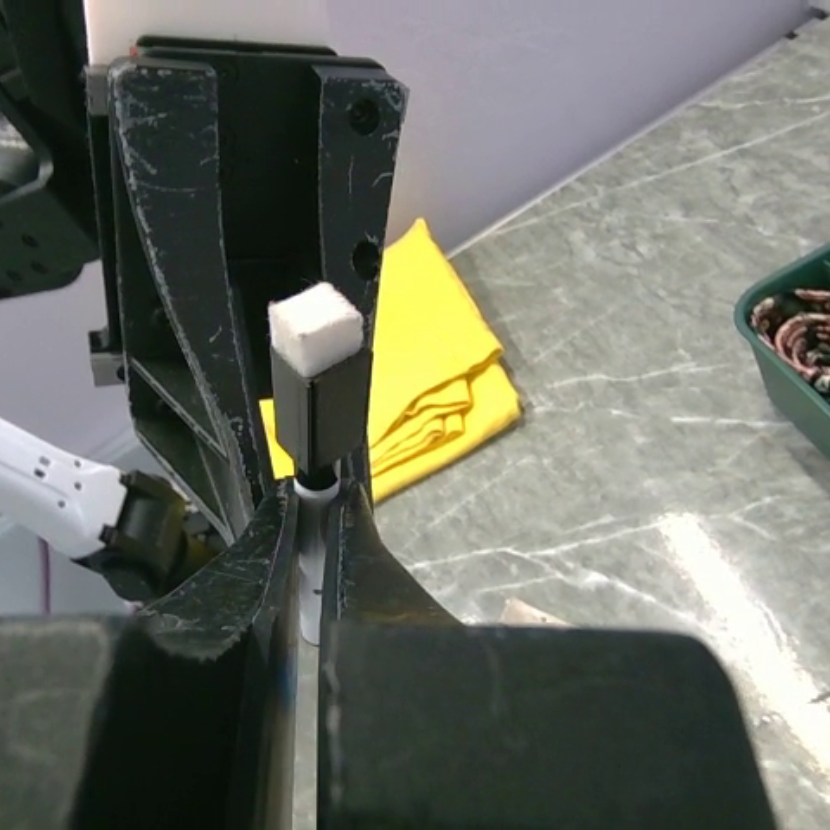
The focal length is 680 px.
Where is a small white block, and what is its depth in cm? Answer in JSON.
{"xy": [317, 327], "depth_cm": 10.0}
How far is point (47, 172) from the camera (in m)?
0.238
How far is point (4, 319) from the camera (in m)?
0.736
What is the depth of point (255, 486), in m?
0.153
